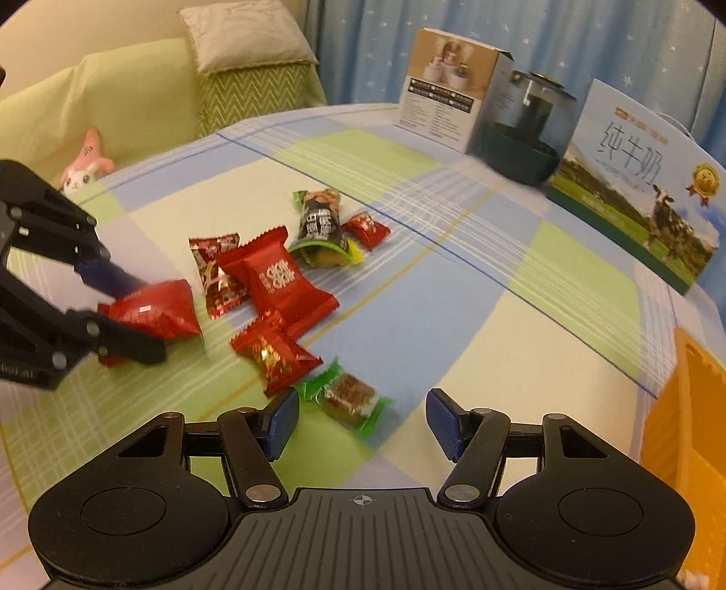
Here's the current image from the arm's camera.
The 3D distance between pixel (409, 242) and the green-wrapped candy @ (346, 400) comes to 16.2cm.
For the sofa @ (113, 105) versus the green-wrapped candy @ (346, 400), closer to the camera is the green-wrapped candy.
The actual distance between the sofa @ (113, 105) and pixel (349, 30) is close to 90.3cm.
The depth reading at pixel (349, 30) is 96.7cm.
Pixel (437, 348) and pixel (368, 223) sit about 11.4cm from each other.
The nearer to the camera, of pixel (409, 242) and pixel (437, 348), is pixel (437, 348).
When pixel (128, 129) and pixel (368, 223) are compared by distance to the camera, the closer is pixel (368, 223).
